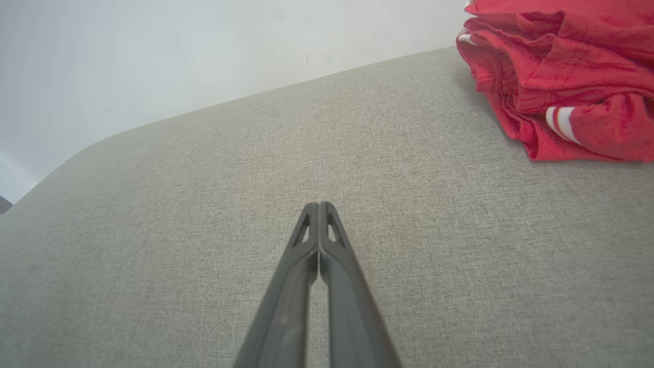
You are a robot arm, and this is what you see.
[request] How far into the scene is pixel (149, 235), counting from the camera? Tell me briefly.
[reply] About 21.9 cm.
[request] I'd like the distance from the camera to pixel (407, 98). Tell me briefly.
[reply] The depth is 25.7 cm.
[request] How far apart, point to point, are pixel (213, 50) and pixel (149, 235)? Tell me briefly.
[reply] About 51.2 cm.
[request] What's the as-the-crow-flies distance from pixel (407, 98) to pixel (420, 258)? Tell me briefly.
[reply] 18.1 cm or so.
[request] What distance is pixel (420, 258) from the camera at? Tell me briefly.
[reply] About 14.6 cm from the camera.
